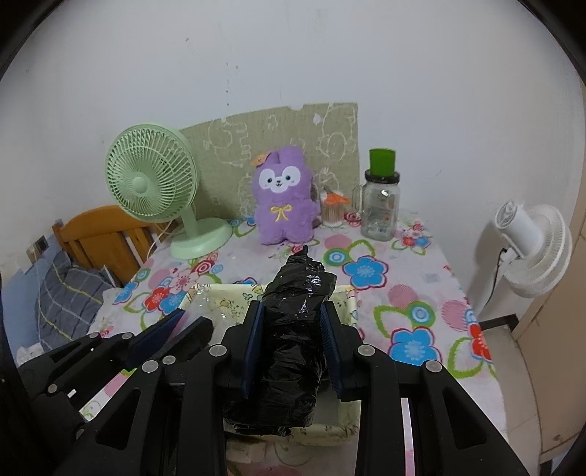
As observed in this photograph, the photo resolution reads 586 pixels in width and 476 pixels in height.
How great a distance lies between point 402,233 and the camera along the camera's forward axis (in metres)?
0.464

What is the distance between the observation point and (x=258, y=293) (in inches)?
9.82

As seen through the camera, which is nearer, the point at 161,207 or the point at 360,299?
the point at 360,299

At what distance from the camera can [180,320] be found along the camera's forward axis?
129 mm

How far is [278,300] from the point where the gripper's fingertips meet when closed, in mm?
17

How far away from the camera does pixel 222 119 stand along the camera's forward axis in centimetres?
47.0

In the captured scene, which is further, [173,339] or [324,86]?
[324,86]

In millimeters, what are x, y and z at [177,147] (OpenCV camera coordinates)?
(-198, -182, 329)

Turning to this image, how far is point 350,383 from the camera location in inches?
2.58

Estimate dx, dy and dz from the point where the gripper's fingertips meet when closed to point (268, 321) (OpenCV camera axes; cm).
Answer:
(-1.2, -0.1, -2.0)

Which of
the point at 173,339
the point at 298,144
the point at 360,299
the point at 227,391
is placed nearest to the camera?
the point at 227,391

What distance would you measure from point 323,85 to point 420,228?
40.1cm

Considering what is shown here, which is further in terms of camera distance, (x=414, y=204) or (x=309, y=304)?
(x=414, y=204)

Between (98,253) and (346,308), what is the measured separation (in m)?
1.093

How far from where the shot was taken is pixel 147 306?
1.226 ft

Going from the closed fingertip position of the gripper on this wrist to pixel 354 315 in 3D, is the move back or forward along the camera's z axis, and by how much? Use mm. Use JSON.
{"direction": "forward", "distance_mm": 70}

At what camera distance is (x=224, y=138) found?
19.69 inches

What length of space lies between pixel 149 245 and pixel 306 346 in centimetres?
79.5

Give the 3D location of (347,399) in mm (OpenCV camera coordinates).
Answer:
(20, 53, 66)

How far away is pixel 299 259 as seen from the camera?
0.139 meters

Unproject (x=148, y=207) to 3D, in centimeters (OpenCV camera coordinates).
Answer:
(-28.1, -8.5, 37.4)

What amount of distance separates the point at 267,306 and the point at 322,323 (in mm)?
31

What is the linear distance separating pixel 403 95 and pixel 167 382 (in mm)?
601

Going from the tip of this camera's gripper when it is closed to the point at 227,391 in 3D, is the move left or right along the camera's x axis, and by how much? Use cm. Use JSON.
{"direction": "left", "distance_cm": 2.2}

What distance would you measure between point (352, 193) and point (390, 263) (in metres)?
0.232

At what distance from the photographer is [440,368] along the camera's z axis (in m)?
0.062

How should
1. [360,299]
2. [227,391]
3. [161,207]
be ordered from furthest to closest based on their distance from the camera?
[161,207]
[360,299]
[227,391]
